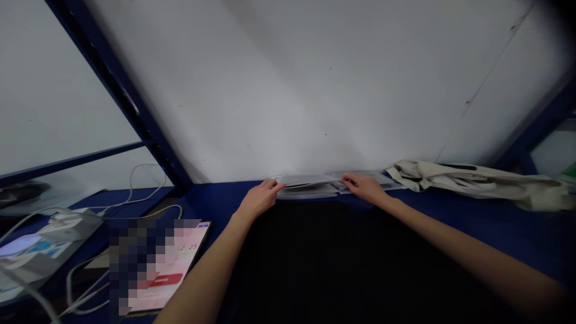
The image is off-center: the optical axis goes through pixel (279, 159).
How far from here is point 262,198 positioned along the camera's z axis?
294 mm

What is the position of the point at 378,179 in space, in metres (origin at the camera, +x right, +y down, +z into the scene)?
(0.319, 0.086, 0.448)

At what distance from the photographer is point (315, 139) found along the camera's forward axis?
440 millimetres

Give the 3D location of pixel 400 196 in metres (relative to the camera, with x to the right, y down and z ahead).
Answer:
(0.353, 0.147, 0.407)

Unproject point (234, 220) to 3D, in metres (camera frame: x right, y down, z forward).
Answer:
(-0.091, 0.160, 0.273)

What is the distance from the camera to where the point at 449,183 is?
1.190 ft

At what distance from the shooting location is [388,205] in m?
0.292

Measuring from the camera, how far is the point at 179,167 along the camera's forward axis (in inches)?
18.76

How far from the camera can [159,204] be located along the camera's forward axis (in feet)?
1.443

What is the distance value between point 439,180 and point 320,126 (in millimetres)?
373

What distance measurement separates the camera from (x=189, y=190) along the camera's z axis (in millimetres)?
505

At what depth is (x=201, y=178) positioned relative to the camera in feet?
1.692

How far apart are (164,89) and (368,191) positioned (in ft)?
1.948

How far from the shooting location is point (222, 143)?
1.442ft

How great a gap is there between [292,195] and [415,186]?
34.4 cm

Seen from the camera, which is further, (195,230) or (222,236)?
(195,230)

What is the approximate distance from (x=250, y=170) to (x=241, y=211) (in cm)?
23.6

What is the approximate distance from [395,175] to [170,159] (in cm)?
75.3

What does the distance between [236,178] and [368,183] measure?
0.425 meters
